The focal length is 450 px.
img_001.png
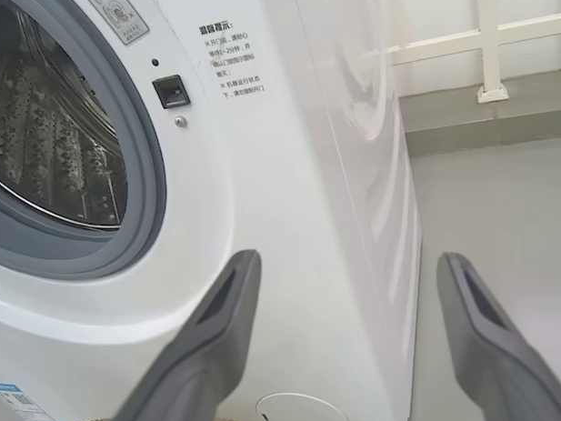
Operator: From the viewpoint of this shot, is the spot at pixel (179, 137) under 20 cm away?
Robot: no
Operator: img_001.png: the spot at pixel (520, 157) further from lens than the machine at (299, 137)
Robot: yes
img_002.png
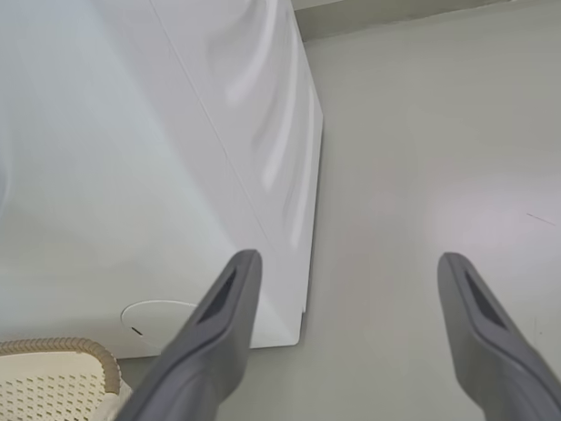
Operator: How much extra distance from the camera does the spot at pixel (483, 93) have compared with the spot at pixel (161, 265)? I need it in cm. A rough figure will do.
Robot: 26 cm.
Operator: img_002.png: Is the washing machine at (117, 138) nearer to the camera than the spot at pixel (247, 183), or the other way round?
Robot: Closer: the washing machine at (117, 138)
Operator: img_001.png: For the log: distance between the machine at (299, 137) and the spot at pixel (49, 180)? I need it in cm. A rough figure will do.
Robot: About 43 cm apart.
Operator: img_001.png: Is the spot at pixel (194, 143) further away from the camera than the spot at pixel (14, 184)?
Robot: no
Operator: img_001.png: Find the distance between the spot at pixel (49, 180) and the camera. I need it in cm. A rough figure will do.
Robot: 58 cm, roughly.
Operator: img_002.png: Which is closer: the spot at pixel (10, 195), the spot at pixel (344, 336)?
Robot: It looks like the spot at pixel (10, 195) is nearer.
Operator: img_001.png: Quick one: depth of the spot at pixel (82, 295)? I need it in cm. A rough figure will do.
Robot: The camera is 48 cm from the spot at pixel (82, 295).
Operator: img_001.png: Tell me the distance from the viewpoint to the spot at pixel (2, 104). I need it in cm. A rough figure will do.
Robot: 59 cm from the camera.
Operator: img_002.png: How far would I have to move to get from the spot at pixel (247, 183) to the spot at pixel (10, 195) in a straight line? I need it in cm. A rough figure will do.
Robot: Around 16 cm.
